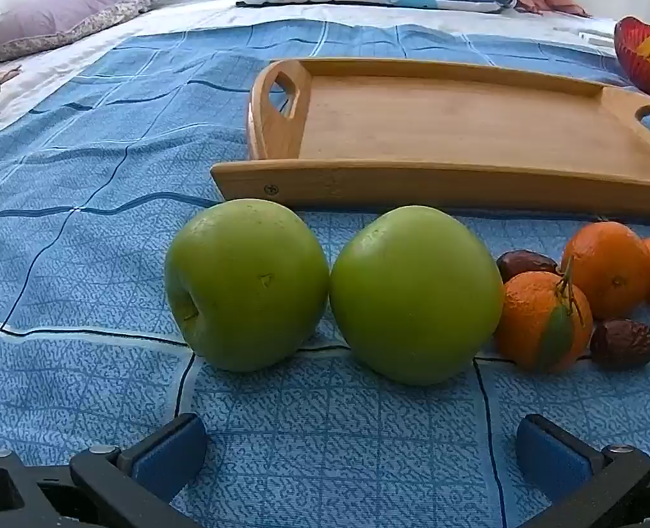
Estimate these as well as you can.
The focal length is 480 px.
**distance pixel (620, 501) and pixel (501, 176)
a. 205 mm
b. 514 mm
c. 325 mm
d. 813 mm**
a

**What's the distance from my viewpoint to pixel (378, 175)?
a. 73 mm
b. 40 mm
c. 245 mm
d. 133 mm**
c

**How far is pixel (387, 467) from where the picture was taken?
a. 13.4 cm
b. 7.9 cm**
a

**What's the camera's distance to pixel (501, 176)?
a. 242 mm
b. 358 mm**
a

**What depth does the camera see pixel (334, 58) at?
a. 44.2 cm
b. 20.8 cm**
a

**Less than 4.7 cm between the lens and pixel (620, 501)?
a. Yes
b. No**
b

